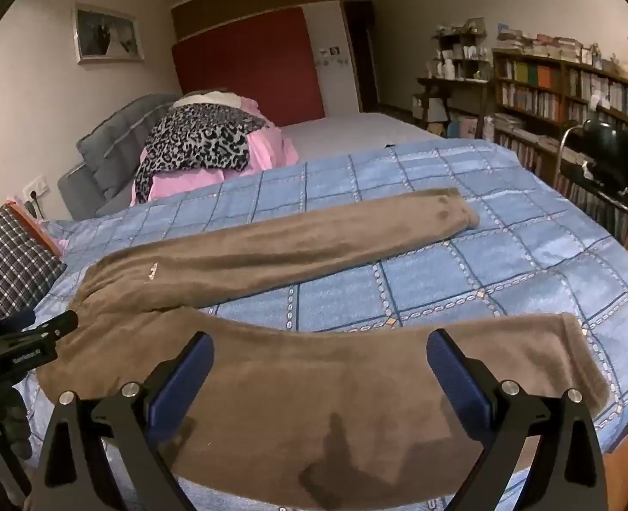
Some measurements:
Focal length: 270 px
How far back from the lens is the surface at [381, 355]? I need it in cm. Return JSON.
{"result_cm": 25.9}

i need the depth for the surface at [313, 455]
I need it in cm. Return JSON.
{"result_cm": 18.8}

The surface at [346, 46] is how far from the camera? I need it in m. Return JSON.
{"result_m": 2.978}

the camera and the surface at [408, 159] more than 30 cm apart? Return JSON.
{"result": true}

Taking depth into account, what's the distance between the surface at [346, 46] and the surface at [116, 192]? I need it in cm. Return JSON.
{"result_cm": 358.6}

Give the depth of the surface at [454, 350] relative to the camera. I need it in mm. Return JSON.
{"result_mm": 88}

